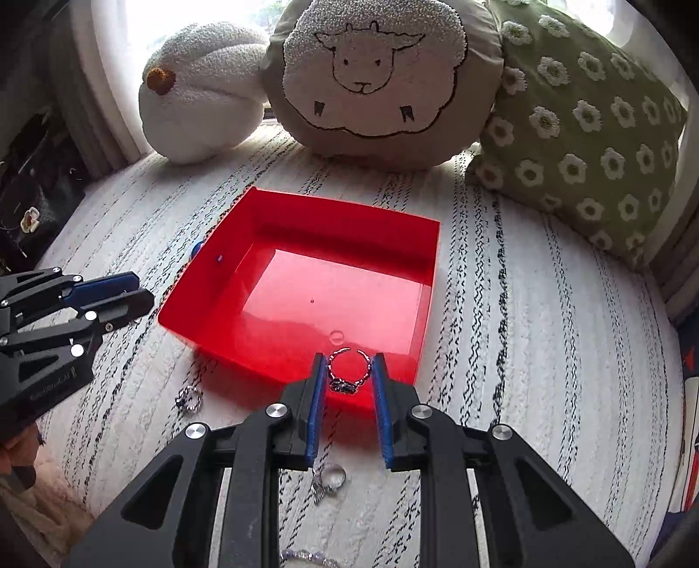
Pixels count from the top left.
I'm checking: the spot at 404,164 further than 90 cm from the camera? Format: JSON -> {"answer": false}
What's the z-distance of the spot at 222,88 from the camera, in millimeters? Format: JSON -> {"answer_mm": 317}
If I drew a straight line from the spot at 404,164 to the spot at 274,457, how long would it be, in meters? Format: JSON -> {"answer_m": 0.391}
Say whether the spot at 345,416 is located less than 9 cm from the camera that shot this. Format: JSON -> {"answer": false}
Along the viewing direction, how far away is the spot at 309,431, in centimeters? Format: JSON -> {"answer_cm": 7.0}
